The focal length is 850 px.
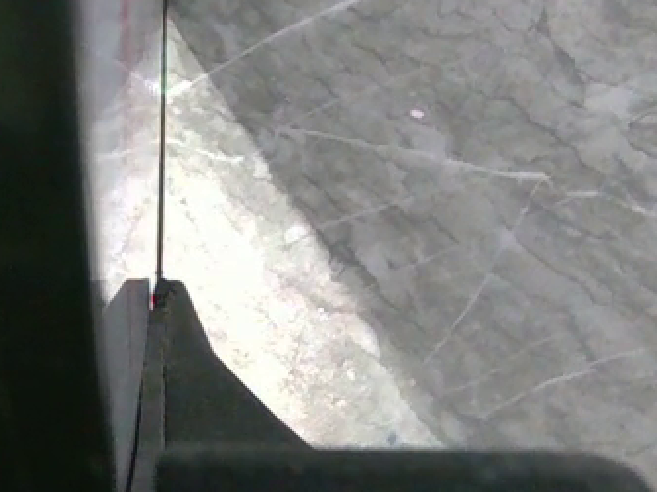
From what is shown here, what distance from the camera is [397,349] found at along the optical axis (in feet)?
0.939

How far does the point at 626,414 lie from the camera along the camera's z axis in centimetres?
26.0

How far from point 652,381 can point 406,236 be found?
0.267 ft

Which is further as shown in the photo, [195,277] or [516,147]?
[195,277]

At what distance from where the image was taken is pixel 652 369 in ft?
0.850

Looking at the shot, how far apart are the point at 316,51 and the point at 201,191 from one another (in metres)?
0.067

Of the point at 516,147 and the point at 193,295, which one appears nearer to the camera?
the point at 516,147

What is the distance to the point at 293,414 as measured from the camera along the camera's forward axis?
11.73 inches

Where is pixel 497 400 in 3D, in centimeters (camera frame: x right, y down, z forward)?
(4.9, 4.6, 27.3)

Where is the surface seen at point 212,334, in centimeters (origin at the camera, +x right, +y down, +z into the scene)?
(-4.3, 3.2, 31.3)

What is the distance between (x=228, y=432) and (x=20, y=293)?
0.132 ft

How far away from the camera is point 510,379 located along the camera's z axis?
0.273 metres

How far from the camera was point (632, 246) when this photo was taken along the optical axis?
0.264 m

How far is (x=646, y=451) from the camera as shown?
0.257 m

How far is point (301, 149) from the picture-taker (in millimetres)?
307

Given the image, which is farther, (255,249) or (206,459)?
(255,249)

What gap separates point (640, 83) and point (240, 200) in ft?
0.445

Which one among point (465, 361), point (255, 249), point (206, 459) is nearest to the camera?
point (206, 459)

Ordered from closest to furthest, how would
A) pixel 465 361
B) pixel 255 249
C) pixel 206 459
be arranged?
pixel 206 459
pixel 465 361
pixel 255 249

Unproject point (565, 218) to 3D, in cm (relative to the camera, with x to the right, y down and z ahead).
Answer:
(6.9, -0.9, 27.1)

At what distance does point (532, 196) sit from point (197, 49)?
139mm

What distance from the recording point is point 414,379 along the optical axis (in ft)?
0.931

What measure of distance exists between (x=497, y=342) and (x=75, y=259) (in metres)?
0.238
